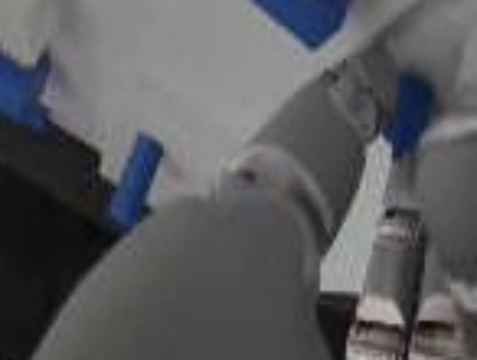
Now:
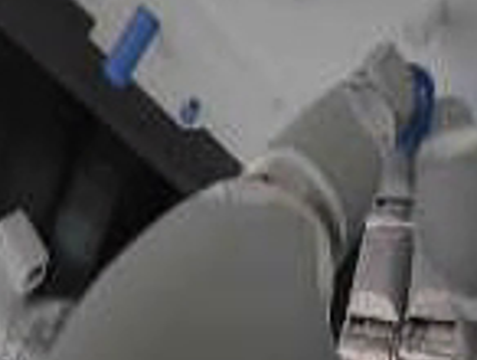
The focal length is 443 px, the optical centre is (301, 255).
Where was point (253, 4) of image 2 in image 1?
[263, 103]
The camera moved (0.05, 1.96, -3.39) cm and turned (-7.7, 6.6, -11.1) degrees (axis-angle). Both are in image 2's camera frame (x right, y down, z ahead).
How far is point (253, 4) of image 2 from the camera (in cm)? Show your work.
Match in image 1: (263, 103)
Lens distortion: too large to triangulate
Depth by eye ≈ 19.1 cm
